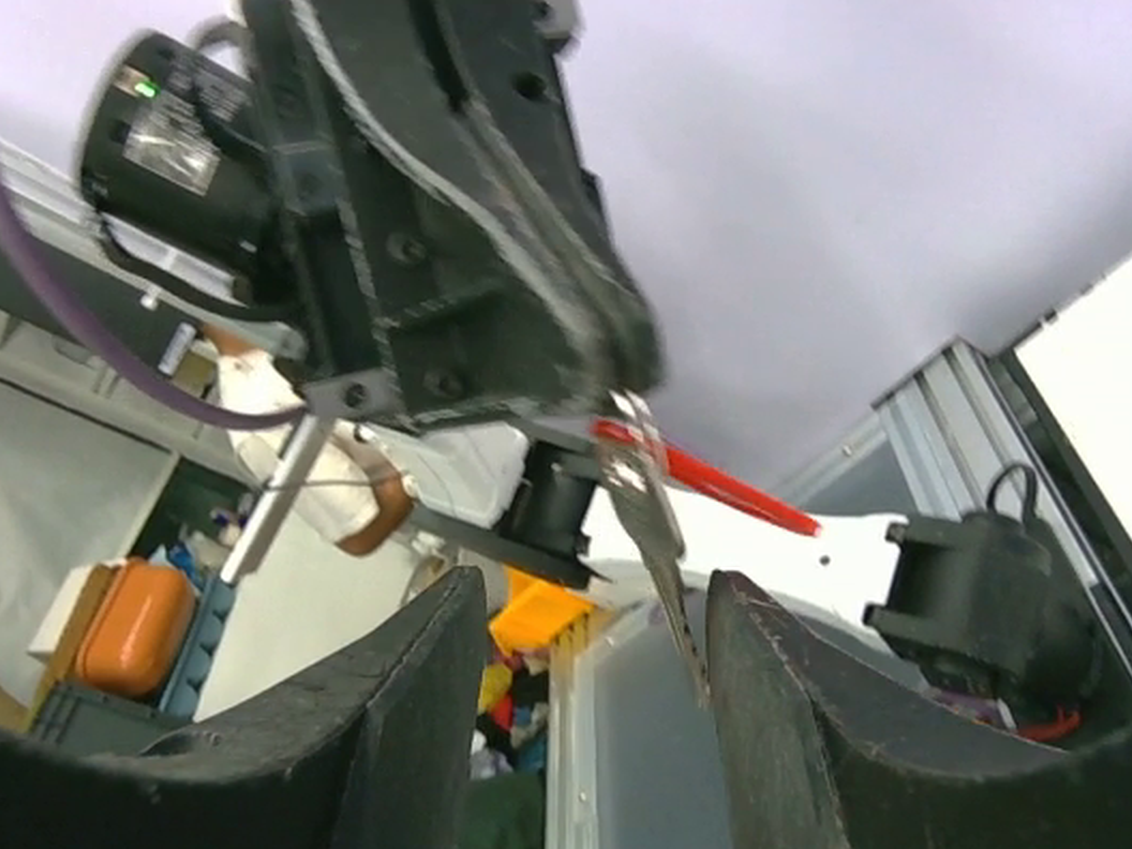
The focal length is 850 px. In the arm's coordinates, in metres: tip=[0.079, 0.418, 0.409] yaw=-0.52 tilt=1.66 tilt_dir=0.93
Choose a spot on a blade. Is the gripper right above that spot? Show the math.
Blade: pixel (654, 545)
Where the gripper would land: right of the picture
Gap right in the picture ≈ 0.015 m, after correcting for the viewing angle (in raw pixels, the point is left of the landing spot)
Gap up in the picture ≈ 0.000 m
Picture right, in the arm's axes = (cos(yaw), sin(yaw)) = (cos(-0.52), sin(-0.52)) = (0.868, -0.497)
Picture up, in the arm's axes = (-sin(yaw), cos(yaw)) = (0.497, 0.868)
Move = gap right × picture right + gap up × picture up = 0.015 × (0.868, -0.497) + 0.000 × (0.497, 0.868) = (0.013, -0.007) m
Target = tip + move = (0.079, 0.418) + (0.013, -0.007) = (0.092, 0.411) m
Distance to move = √(0.013² + (-0.007)²) = 0.015 m
Lined up (within 0.02 m)? 0.015 < 0.02, so yes
